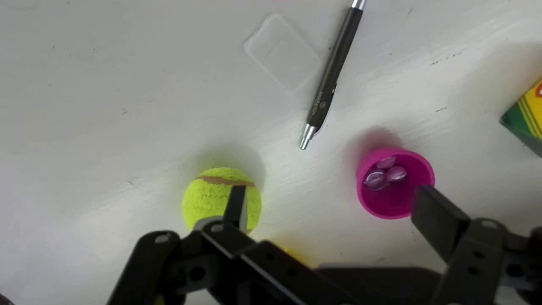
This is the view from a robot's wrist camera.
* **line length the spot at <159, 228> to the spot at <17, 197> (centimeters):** 14
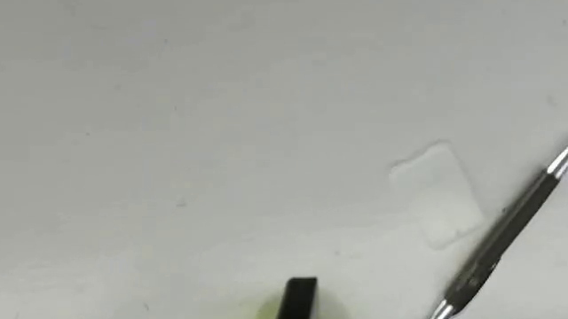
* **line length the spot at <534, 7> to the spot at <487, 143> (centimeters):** 7
